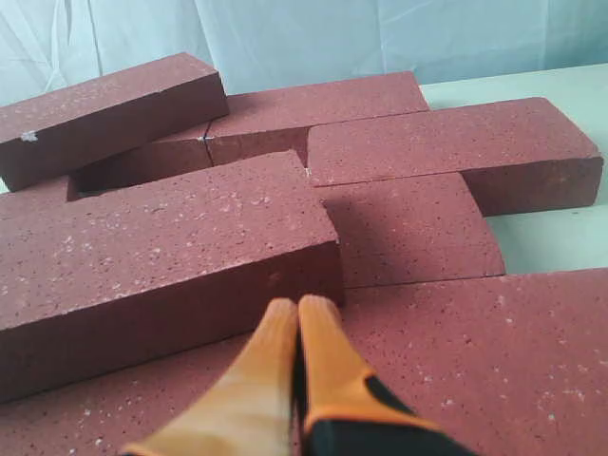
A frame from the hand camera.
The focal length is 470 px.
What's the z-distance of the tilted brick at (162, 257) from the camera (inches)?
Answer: About 10.3in.
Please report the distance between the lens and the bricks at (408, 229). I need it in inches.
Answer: Roughly 13.0in.
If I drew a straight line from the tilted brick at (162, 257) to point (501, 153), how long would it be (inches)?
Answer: approx 11.3in
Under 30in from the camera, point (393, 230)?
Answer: Yes
